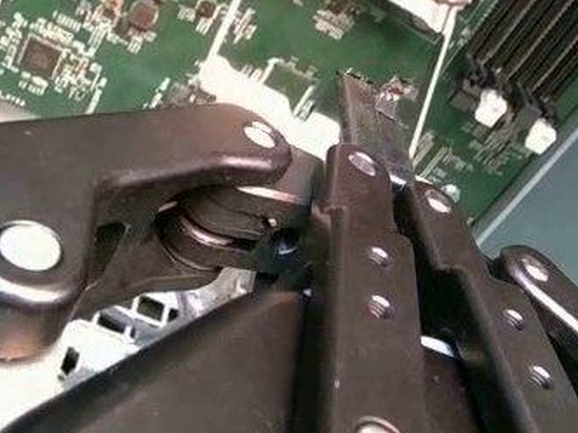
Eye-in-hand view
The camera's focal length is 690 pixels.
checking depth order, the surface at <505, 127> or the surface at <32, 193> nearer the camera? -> the surface at <32, 193>
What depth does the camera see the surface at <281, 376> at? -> about 7.5cm
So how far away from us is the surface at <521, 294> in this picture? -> about 10.4cm
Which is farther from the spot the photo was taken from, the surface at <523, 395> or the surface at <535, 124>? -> the surface at <535, 124>
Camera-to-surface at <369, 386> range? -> about 7.0cm
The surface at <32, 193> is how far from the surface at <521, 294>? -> about 7.0cm
